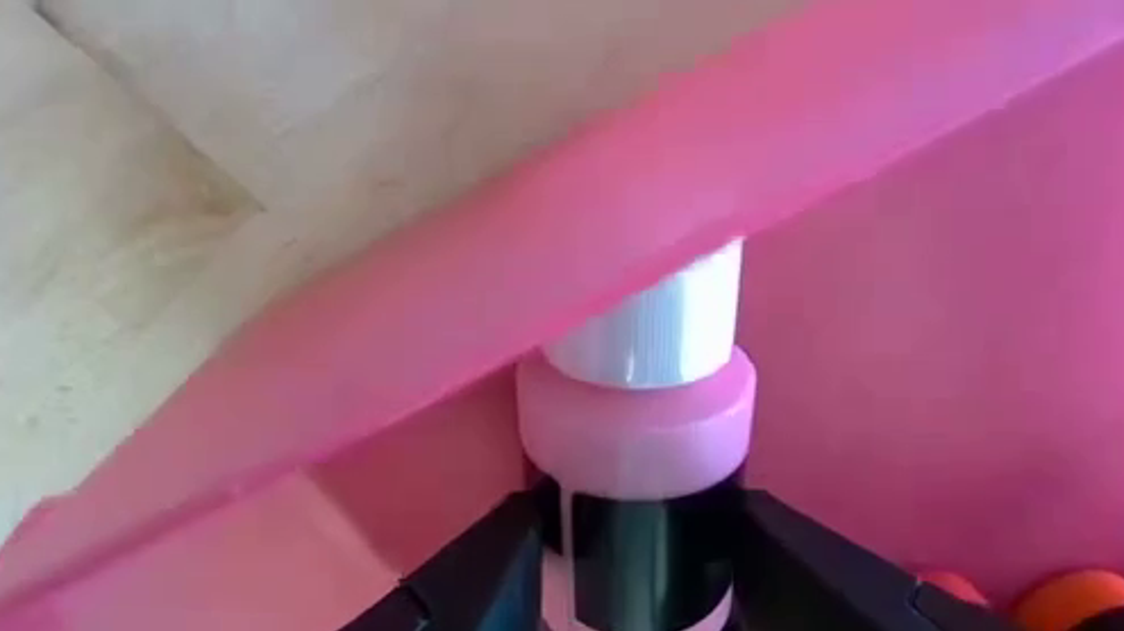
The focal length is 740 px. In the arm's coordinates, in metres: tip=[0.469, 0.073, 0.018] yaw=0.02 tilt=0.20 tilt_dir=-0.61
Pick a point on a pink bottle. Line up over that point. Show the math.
Pink bottle: at (639, 557)
Where the gripper would land: (652, 529)
Error right in the image ≈ -0.006 m
Error up in the image ≈ 0.005 m, ignoring height (the point only appears below the landing spot because of the viewpoint)
Image right, in the arm's axes = (cos(yaw), sin(yaw)) = (cos(0.02), sin(0.02)) = (1.000, 0.020)
Image up, in the arm's axes = (-sin(yaw), cos(yaw)) = (-0.020, 1.000)
Move = error right · image right + error up · image up = -0.006 · (1.000, 0.020) + 0.005 · (-0.020, 1.000) = (-0.006, 0.005) m
New position = tip + move = (0.469, 0.073) + (-0.006, 0.005) = (0.463, 0.078) m
Distance to move = √((-0.006)² + 0.005²) = 0.008 m
Already lined up (within 0.02 m)? 0.008 < 0.02, so yes
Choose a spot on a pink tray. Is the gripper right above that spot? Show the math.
Pink tray: at (1038, 296)
Where the gripper would land: (652, 529)
Error right in the image ≈ 0.074 m
Error up in the image ≈ 0.025 m
Image right, in the arm's axes = (cos(yaw), sin(yaw)) = (cos(0.02), sin(0.02)) = (1.000, 0.020)
Image up, in the arm's axes = (-sin(yaw), cos(yaw)) = (-0.020, 1.000)
Move = error right · image right + error up · image up = 0.074 · (1.000, 0.020) + 0.025 · (-0.020, 1.000) = (0.073, 0.026) m
New position = tip + move = (0.469, 0.073) + (0.073, 0.026) = (0.542, 0.099) m
Distance to move = √(0.073² + 0.026²) = 0.077 m
Lined up (within 0.02 m)? 0.077 ≥ 0.02, so no
